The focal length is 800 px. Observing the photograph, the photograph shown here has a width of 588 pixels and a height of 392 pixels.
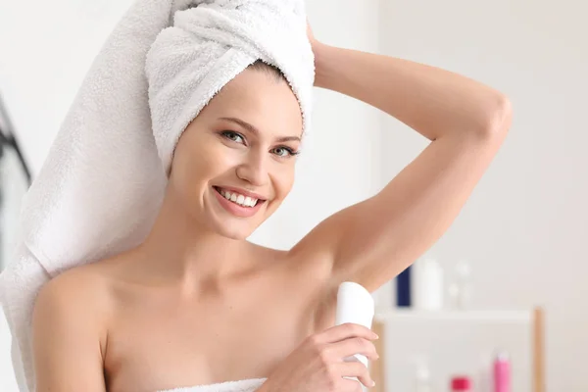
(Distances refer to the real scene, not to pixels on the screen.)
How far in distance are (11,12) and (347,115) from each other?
1448 millimetres

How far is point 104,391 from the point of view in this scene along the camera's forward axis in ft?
2.64

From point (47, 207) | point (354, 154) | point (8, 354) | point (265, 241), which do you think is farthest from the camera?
point (354, 154)

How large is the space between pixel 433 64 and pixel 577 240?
2.60 feet

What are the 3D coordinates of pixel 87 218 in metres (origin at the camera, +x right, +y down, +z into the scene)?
(-0.23, 0.02, 0.87)

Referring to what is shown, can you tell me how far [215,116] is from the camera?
2.63 ft

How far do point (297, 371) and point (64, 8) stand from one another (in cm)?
76

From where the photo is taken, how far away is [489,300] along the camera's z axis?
2717 mm

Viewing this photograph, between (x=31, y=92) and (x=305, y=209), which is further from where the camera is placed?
(x=305, y=209)

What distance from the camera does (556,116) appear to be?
271 cm

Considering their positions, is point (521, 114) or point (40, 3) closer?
point (40, 3)

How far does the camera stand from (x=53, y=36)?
4.05 ft

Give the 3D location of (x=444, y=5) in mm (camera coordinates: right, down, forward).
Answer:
(539, -683, 2855)

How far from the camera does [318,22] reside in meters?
2.15

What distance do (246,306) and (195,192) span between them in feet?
0.48

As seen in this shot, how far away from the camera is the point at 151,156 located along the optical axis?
0.90m

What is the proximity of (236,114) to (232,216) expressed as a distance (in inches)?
4.0

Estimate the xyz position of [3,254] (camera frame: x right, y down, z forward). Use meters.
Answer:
(-0.41, 0.08, 1.14)

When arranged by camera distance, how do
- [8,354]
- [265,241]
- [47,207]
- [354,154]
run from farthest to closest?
[354,154] > [265,241] > [8,354] > [47,207]

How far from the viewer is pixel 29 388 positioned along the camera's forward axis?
0.90 metres

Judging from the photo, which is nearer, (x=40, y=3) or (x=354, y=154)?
(x=40, y=3)

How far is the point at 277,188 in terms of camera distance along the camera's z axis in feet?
2.68

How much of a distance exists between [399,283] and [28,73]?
1551 mm
